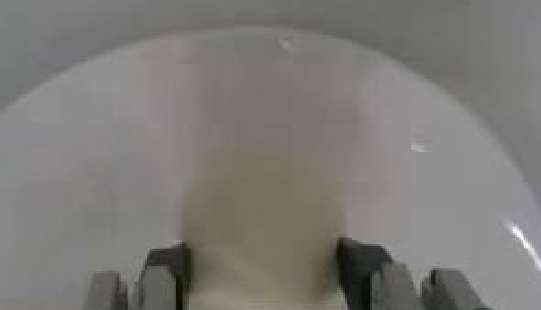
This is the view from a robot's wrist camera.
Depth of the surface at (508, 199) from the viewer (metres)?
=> 0.276 m
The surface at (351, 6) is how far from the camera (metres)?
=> 0.267 m
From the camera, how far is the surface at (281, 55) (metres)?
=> 0.243 m
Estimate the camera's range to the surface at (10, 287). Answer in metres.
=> 0.230 m
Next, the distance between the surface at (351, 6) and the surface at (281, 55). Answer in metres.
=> 0.047 m
